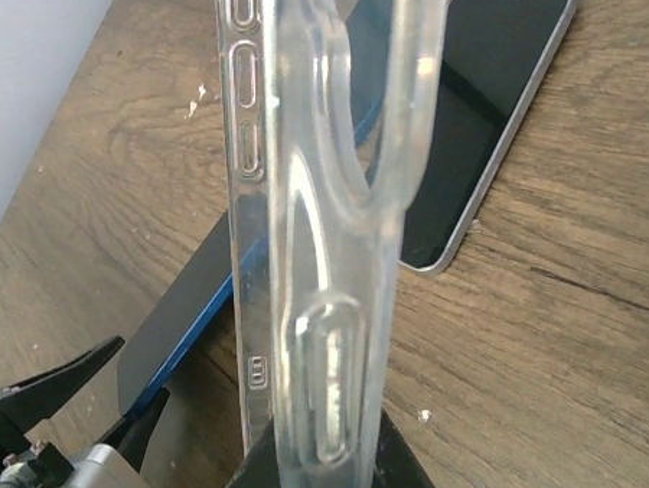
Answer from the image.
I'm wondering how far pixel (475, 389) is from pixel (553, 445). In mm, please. It's about 36 millimeters.
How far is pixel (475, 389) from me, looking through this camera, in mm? About 229 millimeters.
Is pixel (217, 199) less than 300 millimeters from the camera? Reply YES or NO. NO
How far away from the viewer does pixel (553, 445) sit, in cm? Somewhere near 20.3 centimeters.
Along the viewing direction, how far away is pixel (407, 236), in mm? 269 millimeters from the camera.
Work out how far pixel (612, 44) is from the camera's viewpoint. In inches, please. It's roughly 9.4 inches from the lens.
